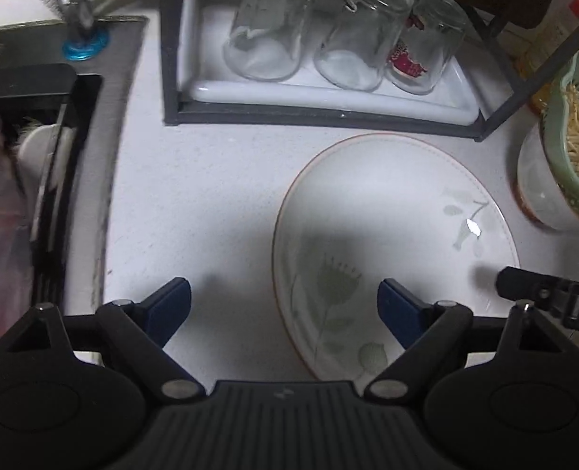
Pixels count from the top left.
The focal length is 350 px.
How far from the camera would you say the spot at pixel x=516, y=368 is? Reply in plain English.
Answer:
In camera coordinates, the spot at pixel x=516, y=368 has a depth of 6.1 cm.
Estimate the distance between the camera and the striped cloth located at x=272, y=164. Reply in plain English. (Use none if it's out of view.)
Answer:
none
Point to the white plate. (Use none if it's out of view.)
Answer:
x=380, y=207
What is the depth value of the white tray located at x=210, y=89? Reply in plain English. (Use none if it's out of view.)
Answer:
As far as I can tell, the white tray located at x=210, y=89 is 22.0 cm from the camera.
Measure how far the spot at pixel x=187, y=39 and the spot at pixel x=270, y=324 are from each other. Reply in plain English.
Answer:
Measured point to point, the spot at pixel x=187, y=39 and the spot at pixel x=270, y=324 are 21.0 cm apart.
